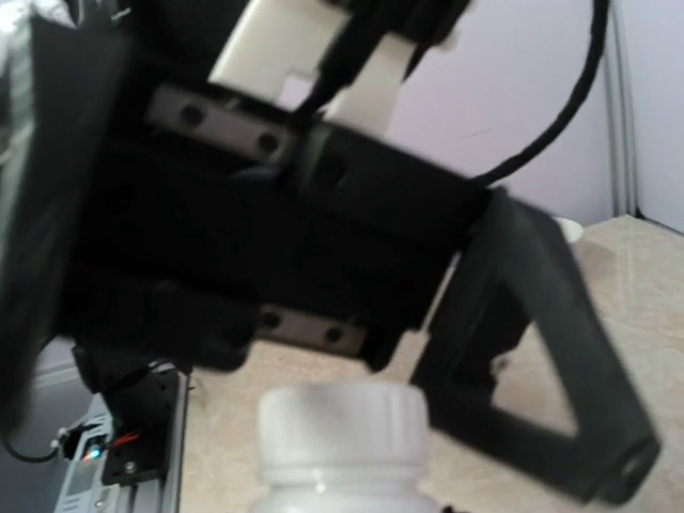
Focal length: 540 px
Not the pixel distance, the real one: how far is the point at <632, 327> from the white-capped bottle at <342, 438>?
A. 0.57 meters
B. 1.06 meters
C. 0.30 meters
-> A
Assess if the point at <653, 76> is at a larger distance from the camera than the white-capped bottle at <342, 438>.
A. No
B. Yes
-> B
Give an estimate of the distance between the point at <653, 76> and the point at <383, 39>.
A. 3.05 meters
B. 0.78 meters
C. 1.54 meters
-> B
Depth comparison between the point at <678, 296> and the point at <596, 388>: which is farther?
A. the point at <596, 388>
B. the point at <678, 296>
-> B
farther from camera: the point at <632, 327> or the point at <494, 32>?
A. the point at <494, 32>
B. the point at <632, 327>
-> A
